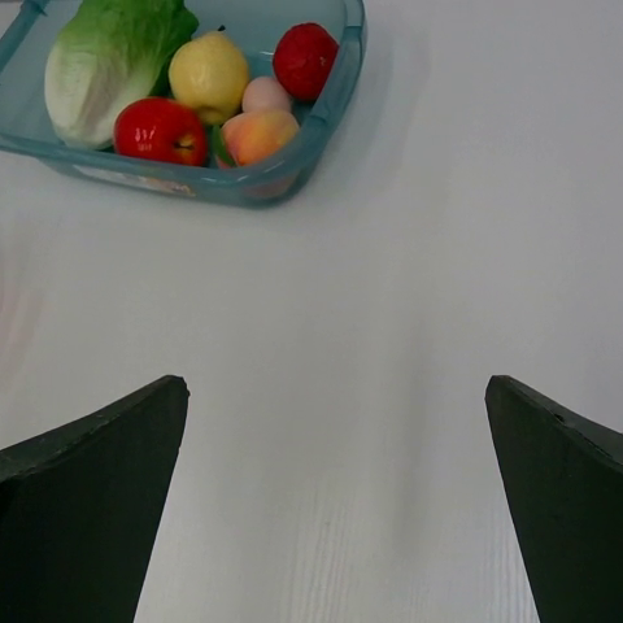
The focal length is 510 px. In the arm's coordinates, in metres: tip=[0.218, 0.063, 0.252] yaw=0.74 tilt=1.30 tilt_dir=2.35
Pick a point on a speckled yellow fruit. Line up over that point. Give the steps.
Speckled yellow fruit: pixel (208, 70)
Where the gripper would land: (390, 480)
Gap right in the picture ≈ -0.149 m
Gap up in the picture ≈ 0.353 m
Picture right, in the arm's axes = (cos(yaw), sin(yaw)) = (cos(0.74), sin(0.74)) = (0.738, 0.674)
Picture up, in the arm's axes = (-sin(yaw), cos(yaw)) = (-0.674, 0.738)
Move = gap right × picture right + gap up × picture up = -0.149 × (0.738, 0.674) + 0.353 × (-0.674, 0.738) = (-0.348, 0.160) m
New position = tip + move = (0.218, 0.063) + (-0.348, 0.160) = (-0.130, 0.223) m
Length of the move = √((-0.348)² + 0.160²) = 0.383 m
Lined up before moving (within 0.02 m)? 0.383 ≥ 0.02, so no
